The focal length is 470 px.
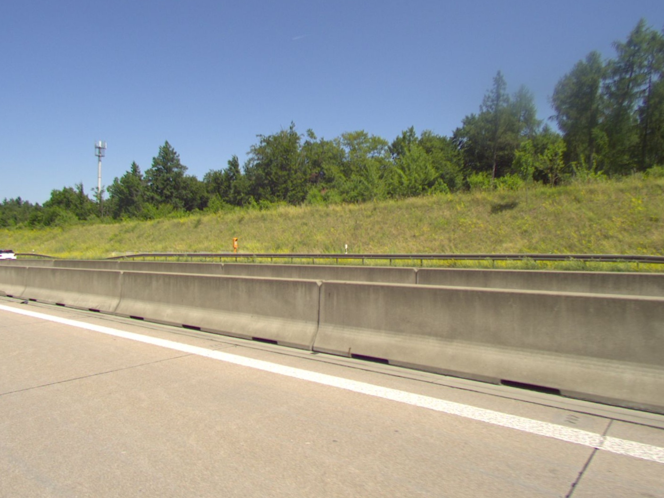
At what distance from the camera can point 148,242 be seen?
187ft

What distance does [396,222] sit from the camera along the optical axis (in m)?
37.3

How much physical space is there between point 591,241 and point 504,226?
5.45 meters

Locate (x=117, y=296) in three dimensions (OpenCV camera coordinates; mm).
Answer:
(-5051, 1082, 10733)

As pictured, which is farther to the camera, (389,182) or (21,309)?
(389,182)

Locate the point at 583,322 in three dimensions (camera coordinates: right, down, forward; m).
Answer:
(2.54, 0.72, 4.98)

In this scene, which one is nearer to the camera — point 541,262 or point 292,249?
point 541,262

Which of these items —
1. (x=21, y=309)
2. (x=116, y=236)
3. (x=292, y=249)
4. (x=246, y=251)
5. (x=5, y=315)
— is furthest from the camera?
(x=116, y=236)

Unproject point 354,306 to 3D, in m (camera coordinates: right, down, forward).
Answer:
(0.31, 0.78, 6.66)

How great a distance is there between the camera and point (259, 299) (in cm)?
778

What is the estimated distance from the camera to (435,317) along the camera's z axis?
589 cm

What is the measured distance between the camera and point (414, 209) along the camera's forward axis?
125 ft

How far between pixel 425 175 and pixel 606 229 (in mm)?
17635

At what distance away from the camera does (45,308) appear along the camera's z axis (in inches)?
481

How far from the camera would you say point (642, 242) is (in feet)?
82.8

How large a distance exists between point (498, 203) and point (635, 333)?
30893 millimetres

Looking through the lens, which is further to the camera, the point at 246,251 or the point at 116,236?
the point at 116,236

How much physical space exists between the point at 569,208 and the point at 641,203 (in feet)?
11.8

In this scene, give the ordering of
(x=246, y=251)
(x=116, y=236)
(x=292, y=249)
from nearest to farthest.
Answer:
(x=292, y=249)
(x=246, y=251)
(x=116, y=236)

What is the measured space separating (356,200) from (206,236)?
1759 centimetres

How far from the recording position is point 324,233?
133 feet

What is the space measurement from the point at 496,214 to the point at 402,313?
28841 millimetres

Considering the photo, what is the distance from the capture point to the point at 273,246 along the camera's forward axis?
138ft
